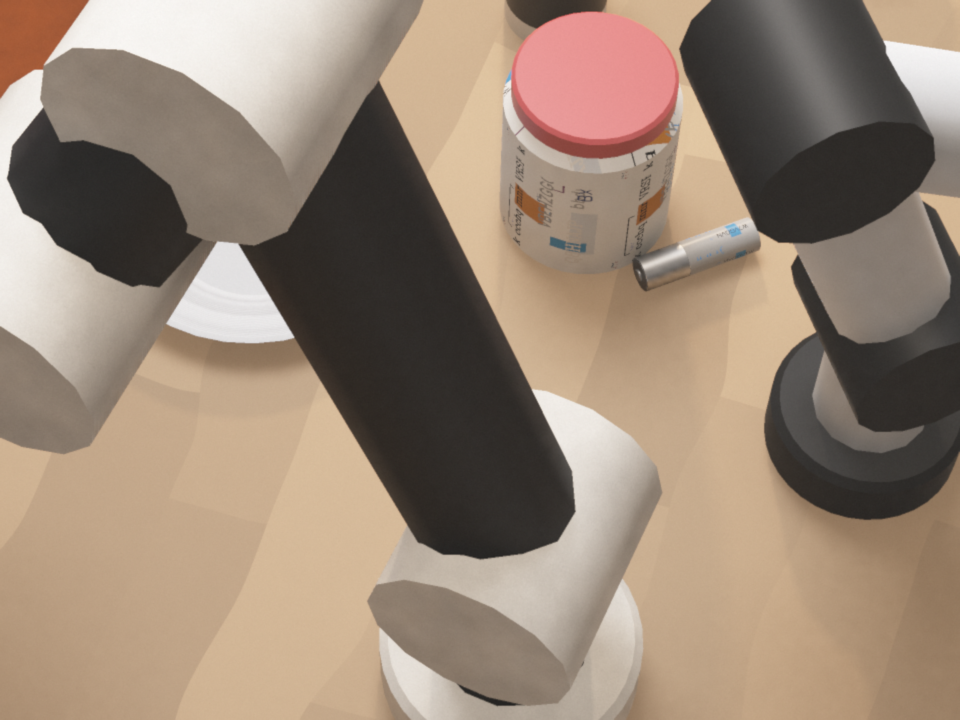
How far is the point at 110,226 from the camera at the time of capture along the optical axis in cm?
75.7

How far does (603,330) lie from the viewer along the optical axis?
3.843ft

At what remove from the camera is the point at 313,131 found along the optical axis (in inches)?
28.30

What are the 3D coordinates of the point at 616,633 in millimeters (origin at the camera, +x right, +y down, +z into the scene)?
(62, 124, 1046)

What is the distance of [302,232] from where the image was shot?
77.2 centimetres

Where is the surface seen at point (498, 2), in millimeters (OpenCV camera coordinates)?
(10, -199, 1282)

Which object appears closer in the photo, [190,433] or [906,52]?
[906,52]

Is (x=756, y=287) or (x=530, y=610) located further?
(x=756, y=287)

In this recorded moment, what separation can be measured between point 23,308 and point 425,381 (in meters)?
0.156

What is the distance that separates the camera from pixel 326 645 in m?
1.079

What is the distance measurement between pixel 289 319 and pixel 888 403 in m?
0.323

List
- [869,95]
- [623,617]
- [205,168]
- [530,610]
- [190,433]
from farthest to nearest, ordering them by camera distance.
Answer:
1. [190,433]
2. [623,617]
3. [530,610]
4. [869,95]
5. [205,168]

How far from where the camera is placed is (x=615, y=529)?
37.25 inches

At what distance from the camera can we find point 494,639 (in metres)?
0.929

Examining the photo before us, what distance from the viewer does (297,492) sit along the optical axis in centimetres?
112.1

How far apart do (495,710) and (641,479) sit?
5.48 inches

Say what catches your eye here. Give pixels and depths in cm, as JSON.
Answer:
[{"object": "jar", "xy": [589, 142], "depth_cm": 109.3}]

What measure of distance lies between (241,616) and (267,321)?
15.7 cm
